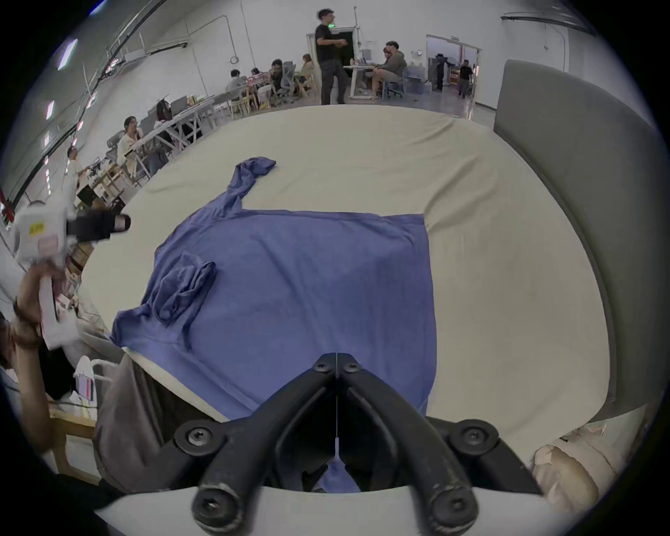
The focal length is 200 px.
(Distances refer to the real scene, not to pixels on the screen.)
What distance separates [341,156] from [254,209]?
11.39 inches

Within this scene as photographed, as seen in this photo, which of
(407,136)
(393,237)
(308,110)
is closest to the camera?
(393,237)

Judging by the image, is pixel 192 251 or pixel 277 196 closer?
pixel 192 251

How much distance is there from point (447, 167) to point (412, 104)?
158.04 inches

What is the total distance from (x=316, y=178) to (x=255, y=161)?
0.645ft

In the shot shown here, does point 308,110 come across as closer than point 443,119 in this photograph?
No

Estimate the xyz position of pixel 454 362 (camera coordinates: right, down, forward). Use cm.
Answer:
(15.4, 12.1, 20.8)

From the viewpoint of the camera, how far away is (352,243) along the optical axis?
321mm

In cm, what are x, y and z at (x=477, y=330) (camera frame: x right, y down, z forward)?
(20.1, 8.8, 22.4)

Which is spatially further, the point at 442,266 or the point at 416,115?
the point at 416,115

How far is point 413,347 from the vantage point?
22.6 cm

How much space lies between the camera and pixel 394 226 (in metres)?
0.332

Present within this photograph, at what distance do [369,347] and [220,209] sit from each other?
0.441m

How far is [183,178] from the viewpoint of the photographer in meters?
0.610

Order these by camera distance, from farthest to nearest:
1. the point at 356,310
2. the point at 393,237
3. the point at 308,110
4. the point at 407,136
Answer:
the point at 308,110, the point at 407,136, the point at 393,237, the point at 356,310

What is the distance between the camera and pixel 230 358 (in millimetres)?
233

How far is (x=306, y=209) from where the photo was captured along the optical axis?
0.382 m

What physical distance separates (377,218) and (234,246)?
10.80 inches

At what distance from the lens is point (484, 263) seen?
0.918ft

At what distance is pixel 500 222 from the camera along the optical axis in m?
0.327

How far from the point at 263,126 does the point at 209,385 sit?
1112mm

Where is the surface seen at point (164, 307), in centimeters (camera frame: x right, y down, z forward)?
(-30.3, 7.0, 26.2)

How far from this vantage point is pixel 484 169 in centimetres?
44.7
